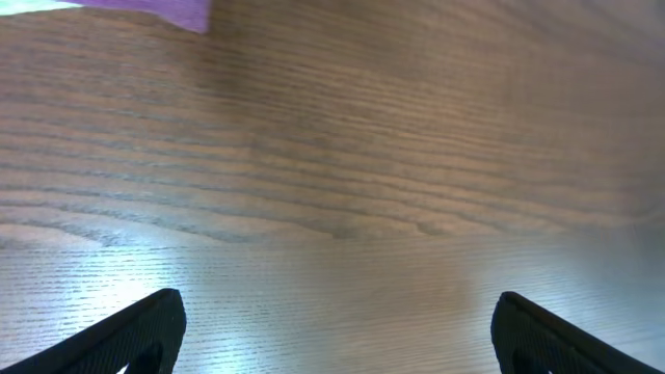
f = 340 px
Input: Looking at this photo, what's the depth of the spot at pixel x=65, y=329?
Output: 8.6 in or so.
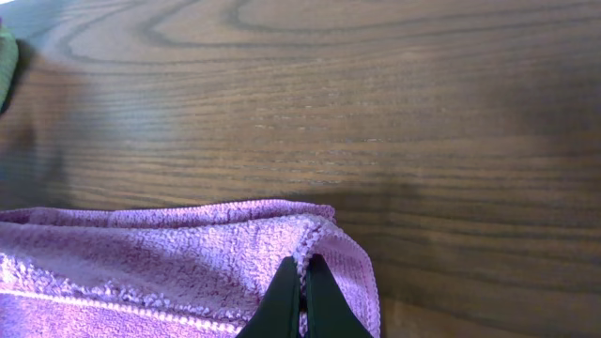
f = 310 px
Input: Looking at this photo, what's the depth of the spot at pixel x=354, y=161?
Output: 6.5 in or so.
